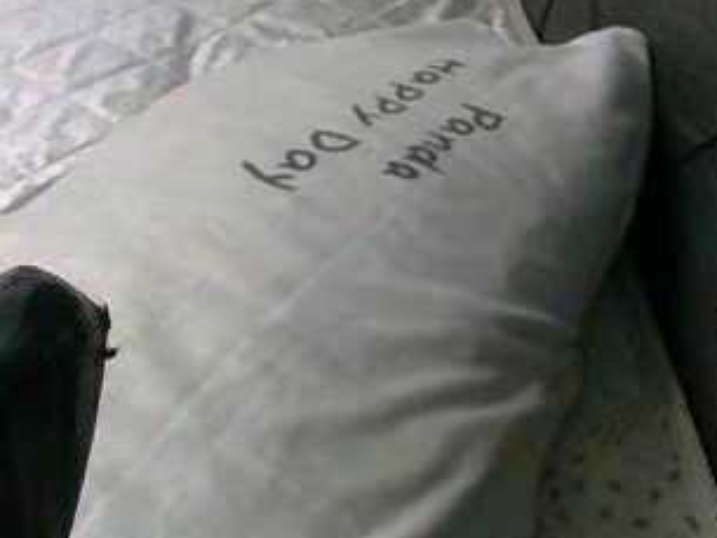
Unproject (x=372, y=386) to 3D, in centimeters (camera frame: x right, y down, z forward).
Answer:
(0.6, 4.5, 36.9)

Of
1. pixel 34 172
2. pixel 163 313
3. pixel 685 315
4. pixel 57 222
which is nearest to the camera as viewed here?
pixel 163 313

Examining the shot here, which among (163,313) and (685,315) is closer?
(163,313)

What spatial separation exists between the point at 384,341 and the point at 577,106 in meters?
0.219

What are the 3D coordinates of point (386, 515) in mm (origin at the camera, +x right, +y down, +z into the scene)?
(10, 86, 336)

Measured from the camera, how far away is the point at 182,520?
316 millimetres

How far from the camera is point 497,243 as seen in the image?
1.468 feet

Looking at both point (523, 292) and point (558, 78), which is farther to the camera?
point (558, 78)

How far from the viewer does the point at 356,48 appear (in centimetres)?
57.3

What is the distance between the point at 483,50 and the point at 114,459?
34.1 cm

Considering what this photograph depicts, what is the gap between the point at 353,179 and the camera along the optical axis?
44.8 centimetres

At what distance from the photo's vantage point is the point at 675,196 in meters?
0.550

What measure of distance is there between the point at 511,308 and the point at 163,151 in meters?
0.190

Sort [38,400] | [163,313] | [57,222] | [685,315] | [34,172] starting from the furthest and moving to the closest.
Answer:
[34,172]
[685,315]
[57,222]
[163,313]
[38,400]

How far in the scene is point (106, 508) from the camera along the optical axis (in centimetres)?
31.8

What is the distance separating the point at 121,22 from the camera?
0.992 metres

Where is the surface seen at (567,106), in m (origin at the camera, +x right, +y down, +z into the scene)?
(0.115, -0.089, 0.530)

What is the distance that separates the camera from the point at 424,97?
0.513m

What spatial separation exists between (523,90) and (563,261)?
4.34 inches

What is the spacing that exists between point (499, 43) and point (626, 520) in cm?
28.6

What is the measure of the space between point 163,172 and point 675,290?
0.297 meters

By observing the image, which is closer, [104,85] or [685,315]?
[685,315]

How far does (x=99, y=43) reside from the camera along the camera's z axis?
0.958 meters
